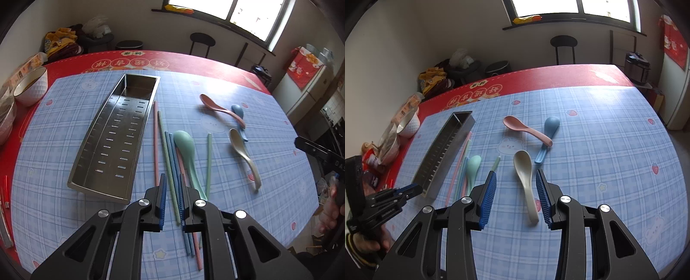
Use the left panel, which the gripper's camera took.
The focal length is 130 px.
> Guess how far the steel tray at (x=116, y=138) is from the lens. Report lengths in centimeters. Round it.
24 centimeters, roughly.
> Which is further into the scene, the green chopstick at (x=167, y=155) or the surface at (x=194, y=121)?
The surface at (x=194, y=121) is further away.
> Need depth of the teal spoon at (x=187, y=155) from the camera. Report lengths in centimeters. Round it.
Depth: 24 centimeters.
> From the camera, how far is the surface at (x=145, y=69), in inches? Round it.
15 inches.
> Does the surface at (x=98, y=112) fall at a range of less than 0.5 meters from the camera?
Yes.
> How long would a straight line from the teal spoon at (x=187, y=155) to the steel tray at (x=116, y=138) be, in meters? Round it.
I get 0.14 meters.
